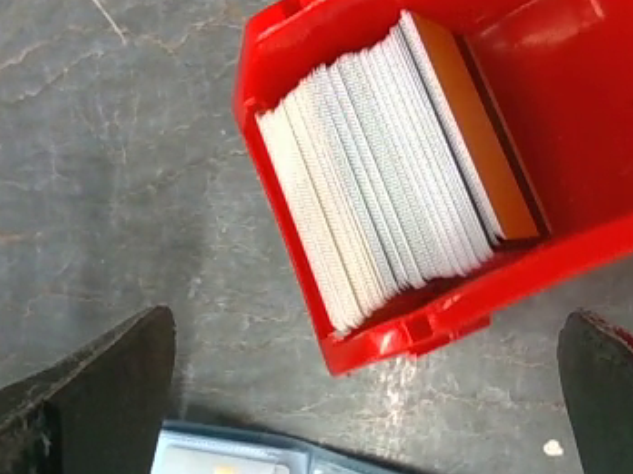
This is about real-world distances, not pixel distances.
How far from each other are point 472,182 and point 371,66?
0.179 ft

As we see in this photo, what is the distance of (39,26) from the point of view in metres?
0.390

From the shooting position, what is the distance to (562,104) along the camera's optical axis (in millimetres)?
268

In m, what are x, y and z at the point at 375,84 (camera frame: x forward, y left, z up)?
(0.244, -0.021, 0.052)

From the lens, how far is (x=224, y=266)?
1.097ft

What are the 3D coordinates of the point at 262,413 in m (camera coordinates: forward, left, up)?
(0.323, 0.024, -0.079)

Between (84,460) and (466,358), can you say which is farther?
(466,358)

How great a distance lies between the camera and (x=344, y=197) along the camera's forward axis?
9.76 inches

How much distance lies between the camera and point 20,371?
38.6cm

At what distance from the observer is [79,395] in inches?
4.13

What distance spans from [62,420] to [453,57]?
0.200 m

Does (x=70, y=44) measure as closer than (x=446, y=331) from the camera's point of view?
No

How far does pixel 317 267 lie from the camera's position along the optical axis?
0.826ft

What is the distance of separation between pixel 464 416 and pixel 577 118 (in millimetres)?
126

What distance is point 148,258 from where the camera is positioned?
1.158ft

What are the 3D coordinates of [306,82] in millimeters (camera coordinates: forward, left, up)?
(256, 3, 55)

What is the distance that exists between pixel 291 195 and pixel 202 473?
5.26 inches

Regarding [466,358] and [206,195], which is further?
[206,195]

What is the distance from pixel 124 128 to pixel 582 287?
0.760 feet

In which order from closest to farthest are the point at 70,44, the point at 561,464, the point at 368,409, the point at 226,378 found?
the point at 561,464
the point at 368,409
the point at 226,378
the point at 70,44

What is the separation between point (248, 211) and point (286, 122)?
8.0cm

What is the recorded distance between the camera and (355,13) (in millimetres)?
240

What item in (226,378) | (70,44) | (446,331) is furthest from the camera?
(70,44)
